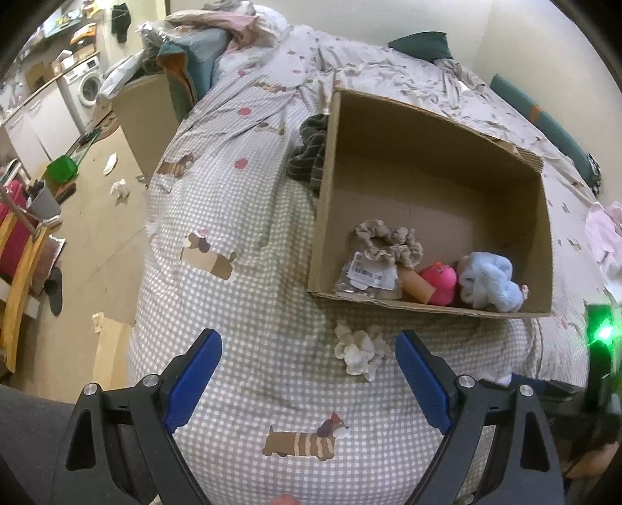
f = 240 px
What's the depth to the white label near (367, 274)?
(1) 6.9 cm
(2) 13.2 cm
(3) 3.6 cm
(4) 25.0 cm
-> (4) 25.0 cm
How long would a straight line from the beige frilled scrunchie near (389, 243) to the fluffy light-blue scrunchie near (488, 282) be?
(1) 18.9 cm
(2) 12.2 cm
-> (2) 12.2 cm
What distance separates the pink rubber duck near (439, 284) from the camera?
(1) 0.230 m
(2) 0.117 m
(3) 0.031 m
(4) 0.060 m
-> (1) 0.230 m
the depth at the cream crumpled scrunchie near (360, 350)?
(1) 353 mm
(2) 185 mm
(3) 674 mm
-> (2) 185 mm
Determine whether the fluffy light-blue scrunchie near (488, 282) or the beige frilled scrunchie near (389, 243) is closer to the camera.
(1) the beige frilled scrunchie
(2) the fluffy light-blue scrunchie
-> (2) the fluffy light-blue scrunchie
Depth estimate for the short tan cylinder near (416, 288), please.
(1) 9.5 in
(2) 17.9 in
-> (1) 9.5 in
